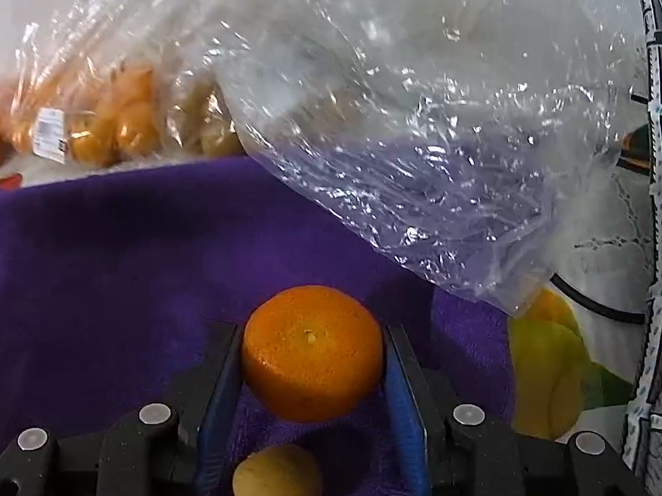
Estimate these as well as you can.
> width of the tangerine at x=312, y=353? Answer in a sentence.
The real-world width of the tangerine at x=312, y=353 is close to 3.8 centimetres.
> how far away is the tangerine at x=312, y=353 from the camera in this shot
Answer in a sentence.
From where the picture was taken, the tangerine at x=312, y=353 is about 10.2 centimetres away.
> How far into the scene is the pale round fruit at x=278, y=484, counting from the camera? Answer in a sentence.
The distance between the lens and the pale round fruit at x=278, y=484 is 10.3 centimetres.
